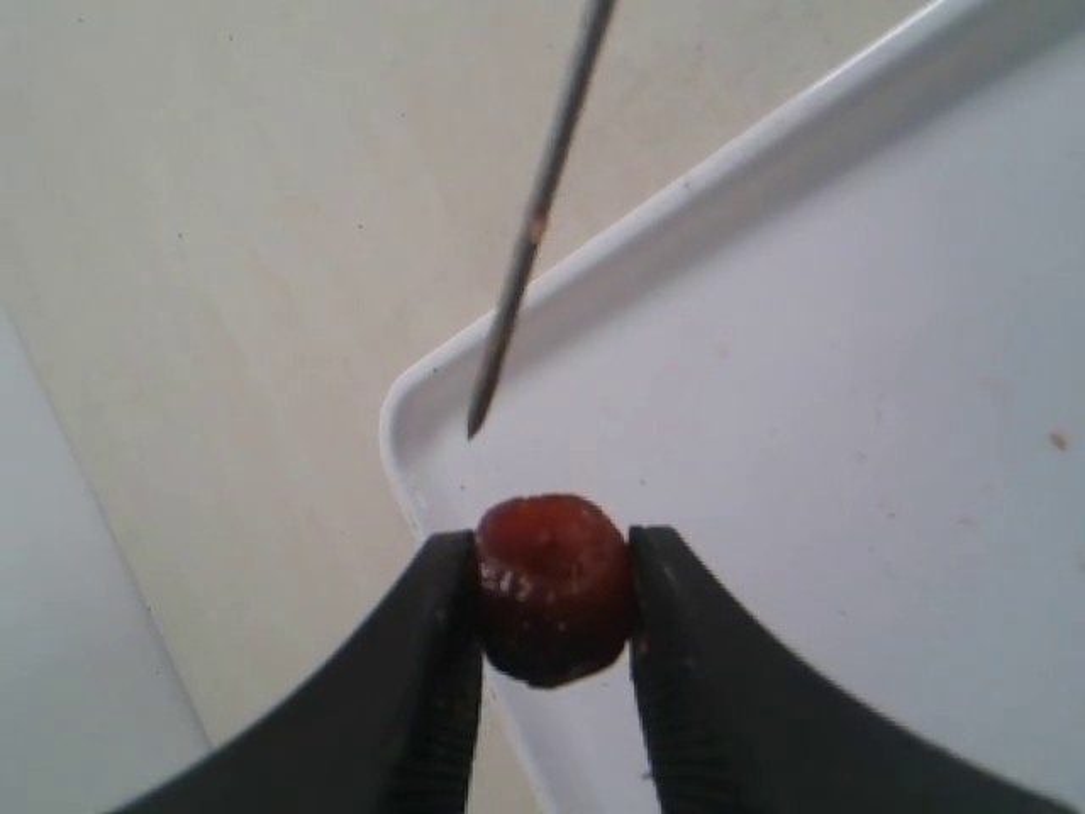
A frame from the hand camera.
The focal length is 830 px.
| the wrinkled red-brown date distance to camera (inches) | 4.1 |
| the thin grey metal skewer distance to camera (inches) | 9.7 |
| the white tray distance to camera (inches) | 8.0 |
